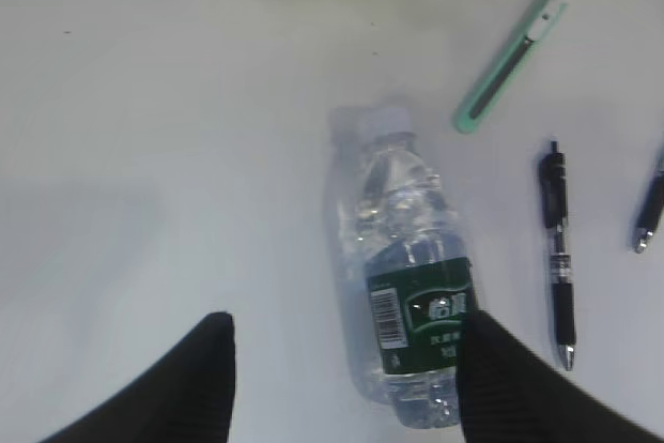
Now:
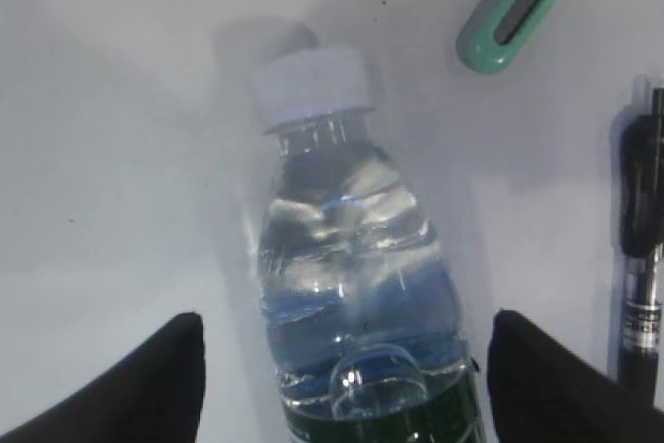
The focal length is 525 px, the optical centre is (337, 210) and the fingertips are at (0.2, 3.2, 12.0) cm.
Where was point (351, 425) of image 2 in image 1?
[411, 270]
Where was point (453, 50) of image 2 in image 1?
[449, 122]
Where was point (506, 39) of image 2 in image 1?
[474, 116]
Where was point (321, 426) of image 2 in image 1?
[395, 274]
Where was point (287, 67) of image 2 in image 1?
[371, 116]
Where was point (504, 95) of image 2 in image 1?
[476, 144]
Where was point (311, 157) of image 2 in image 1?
[384, 155]
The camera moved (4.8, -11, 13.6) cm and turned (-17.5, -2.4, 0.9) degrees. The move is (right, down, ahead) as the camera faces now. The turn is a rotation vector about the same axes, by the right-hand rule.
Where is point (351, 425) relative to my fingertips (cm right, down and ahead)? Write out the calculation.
In image 1: (411, 270)
Lens distortion: small
Corrected for the turn = (411, 270) rotated by (17.5, 2.4, -0.9) degrees = (434, 107)
Shift in y = 107 - 425 = -318 px
Pixels from centre = 107 - 210 = -103 px
Depth = (focal length * move down - pixels from centre * move ahead) / shift = (525 * (-11) - (-103) * 13.6) / (-318) = (-5775 - (-1400.8)) / (-318) = -4374.2 / (-318) = 13.8 cm
Right of the camera = (x - centre x) * depth / focal length = (351 - 337) * 13.8 / 525 = 0.4 cm
Down from the camera = (y - centre y) * depth / focal length = (425 - 210) * 13.8 / 525 = 5.7 cm
Offset = (right, down, depth) - fingertips = (0.4, 5.7, 13.8) - (0.2, 3.2, 12.0) = (0.2, 2.5, 1.8) cm
Between the fingers? no
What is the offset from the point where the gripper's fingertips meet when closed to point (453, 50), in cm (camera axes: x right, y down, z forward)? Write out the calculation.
In image 1: (449, 122)
Lens distortion: small
Corrected for the turn = (449, 122) rotated by (17.5, 2.4, -0.9) degrees = (483, -62)
Shift in y = -62 - 50 = -112 px
Pixels from centre = -62 - 210 = -272 px
Depth = (focal length * move down - pixels from centre * move ahead) / shift = (525 * (-11) - (-272) * 13.6) / (-112) = (-5775 - (-3699.2)) / (-112) = -2075.8 / (-112) = 18.5 cm
Right of the camera = (x - centre x) * depth / focal length = (453 - 337) * 18.5 / 525 = 4.1 cm
Down from the camera = (y - centre y) * depth / focal length = (50 - 210) * 18.5 / 525 = -5.6 cm
Offset = (right, down, depth) - fingertips = (4.1, -5.6, 18.5) - (0.2, 3.2, 12.0) = (3.9, -8.8, 6.5) cm
Between the fingers? no
